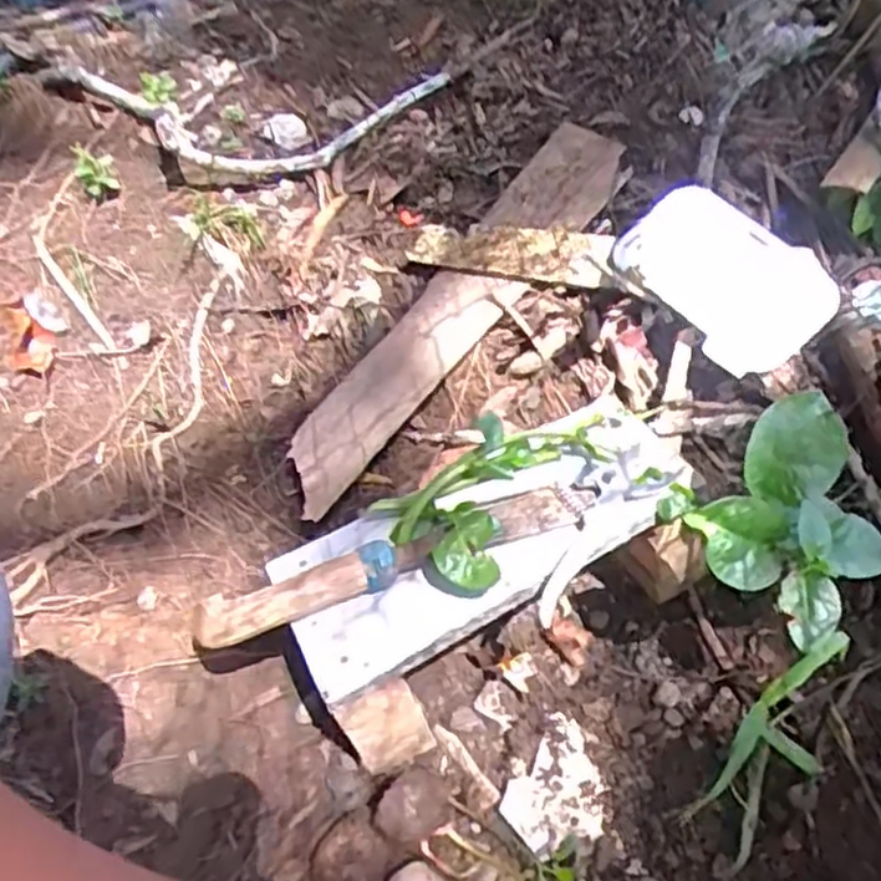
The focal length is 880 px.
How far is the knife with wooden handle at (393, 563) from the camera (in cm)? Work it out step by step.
Opposite edges: (192, 632), (584, 496)
Actual size ≈ 26.8 cm
Size in the image = sqrt((584 - 192)^2 + (632 - 496)^2) = 415 px
Depth = focal length * actual size / size in the image = 880 * 26.8 / 415 = 56.8 cm
